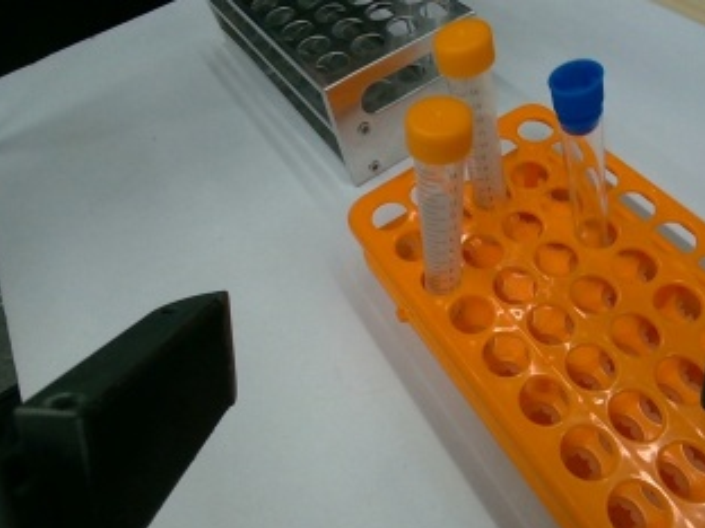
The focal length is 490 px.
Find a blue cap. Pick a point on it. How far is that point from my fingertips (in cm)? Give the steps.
Where the fingertips would meet: at (456, 308), depth ≈ 11.2 cm
Blue cap: at (575, 82), depth ≈ 14.9 cm
Ahead = object depth - fingertip depth = 14.9 - 11.2 = 3.7 cm
Right of the fingertips ≈ 3.9 cm
Down from the fingertips ≈ -6.6 cm
Straight-line distance = √(ahead² + right² + down²) = √(3.7² + 3.9² + (-6.6)²) = 8.5 cm
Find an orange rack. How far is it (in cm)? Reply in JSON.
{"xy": [568, 332], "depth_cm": 19.5}
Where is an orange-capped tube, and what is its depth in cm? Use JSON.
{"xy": [439, 120], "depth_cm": 14.6}
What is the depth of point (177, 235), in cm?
31.9
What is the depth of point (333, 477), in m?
0.222
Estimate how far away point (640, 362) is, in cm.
18.0
